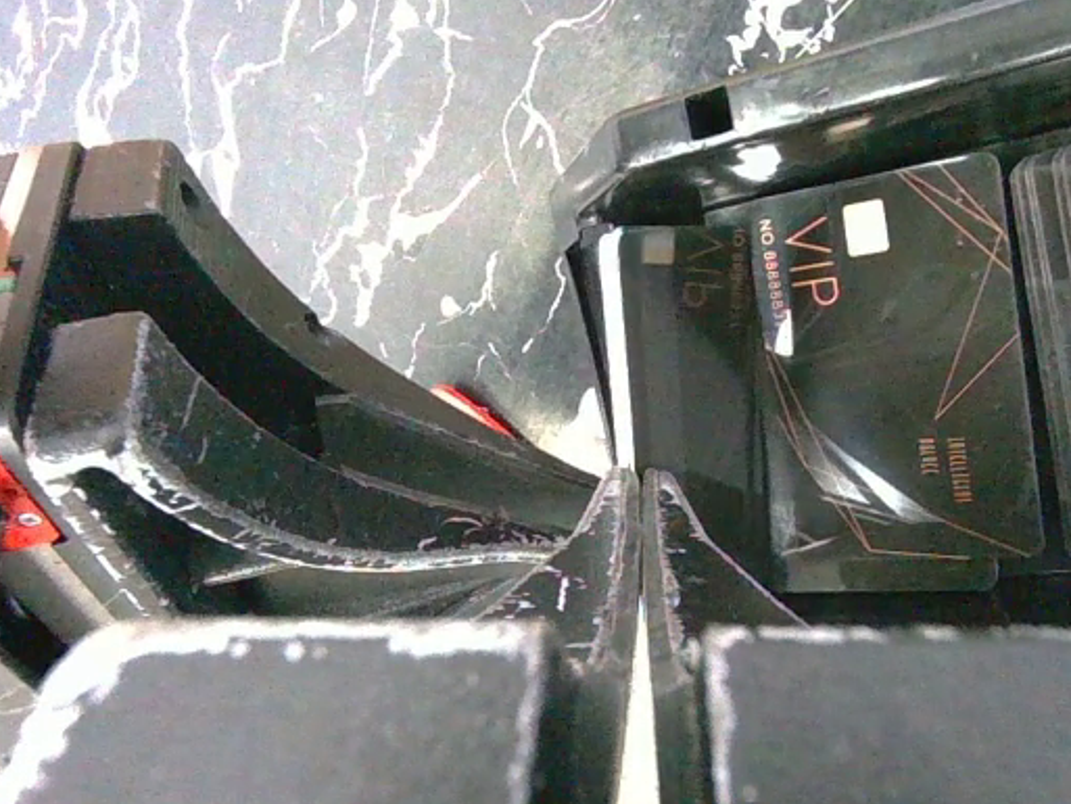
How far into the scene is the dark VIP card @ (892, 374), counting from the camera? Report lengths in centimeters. It's about 17.9 cm away.
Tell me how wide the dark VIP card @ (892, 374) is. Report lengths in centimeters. 5.7 cm, roughly.
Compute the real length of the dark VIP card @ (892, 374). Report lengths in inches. It measures roughly 3.6 in.
